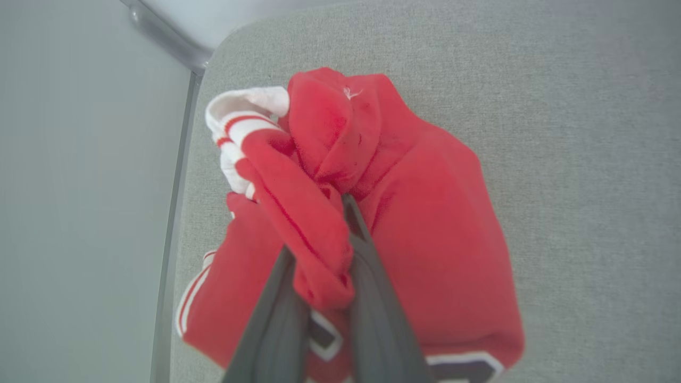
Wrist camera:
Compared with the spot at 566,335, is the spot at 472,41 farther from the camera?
Yes
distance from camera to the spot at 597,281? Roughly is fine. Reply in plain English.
The spot at 597,281 appears at a camera distance of 17 centimeters.
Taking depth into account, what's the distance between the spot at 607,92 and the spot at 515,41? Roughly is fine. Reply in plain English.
The spot at 607,92 and the spot at 515,41 are 8 centimeters apart.
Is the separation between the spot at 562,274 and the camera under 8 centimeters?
No
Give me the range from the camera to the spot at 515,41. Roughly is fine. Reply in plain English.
The spot at 515,41 has a depth from the camera of 22 centimeters.
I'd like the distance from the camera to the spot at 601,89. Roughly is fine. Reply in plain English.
From the lens, the spot at 601,89 is about 20 centimeters away.
